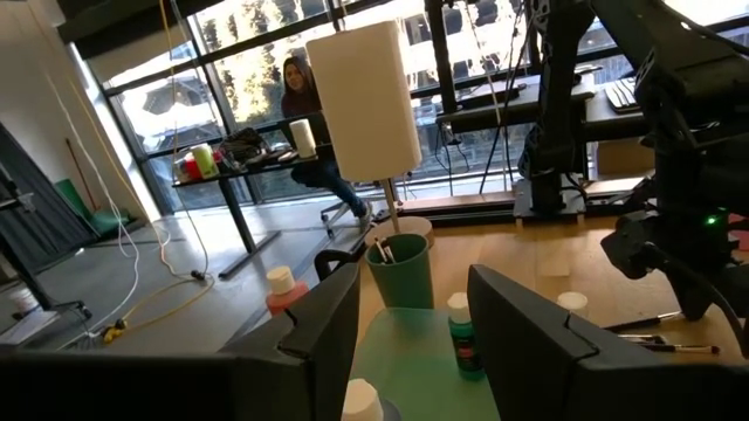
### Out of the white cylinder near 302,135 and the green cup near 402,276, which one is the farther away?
The white cylinder

